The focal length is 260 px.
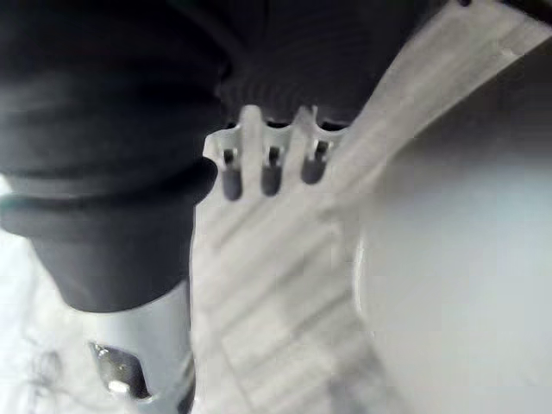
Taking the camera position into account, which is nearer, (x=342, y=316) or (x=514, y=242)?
(x=514, y=242)

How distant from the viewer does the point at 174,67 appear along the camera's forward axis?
4.5cm

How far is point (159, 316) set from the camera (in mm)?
67

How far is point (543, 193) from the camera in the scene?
0.386 feet

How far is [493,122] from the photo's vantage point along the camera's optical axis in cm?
13.8

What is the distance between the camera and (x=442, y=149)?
0.507 ft

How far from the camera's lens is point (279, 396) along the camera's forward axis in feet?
2.097

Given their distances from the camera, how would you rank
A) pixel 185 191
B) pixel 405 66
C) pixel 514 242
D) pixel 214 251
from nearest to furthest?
pixel 185 191 → pixel 514 242 → pixel 405 66 → pixel 214 251

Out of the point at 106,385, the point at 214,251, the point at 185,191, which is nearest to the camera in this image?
the point at 185,191

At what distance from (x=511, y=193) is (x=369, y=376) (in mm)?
593

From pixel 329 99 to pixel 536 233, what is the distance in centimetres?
11.6

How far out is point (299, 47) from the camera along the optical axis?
0.070 m

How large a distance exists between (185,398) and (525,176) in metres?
0.172

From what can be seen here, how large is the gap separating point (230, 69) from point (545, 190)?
0.150 metres

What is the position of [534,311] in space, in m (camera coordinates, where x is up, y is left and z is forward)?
(-0.045, -0.124, 0.118)

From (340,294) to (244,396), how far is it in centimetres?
37.7

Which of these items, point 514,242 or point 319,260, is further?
point 319,260

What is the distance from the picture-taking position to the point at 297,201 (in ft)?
2.375

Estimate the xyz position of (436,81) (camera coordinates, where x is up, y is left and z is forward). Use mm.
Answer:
(306, -390, 595)

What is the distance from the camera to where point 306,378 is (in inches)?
24.50

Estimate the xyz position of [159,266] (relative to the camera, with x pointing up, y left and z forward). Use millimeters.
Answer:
(-12, 25, 62)

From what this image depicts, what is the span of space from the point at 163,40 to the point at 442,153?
16.5cm

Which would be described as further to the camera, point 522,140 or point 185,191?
point 522,140
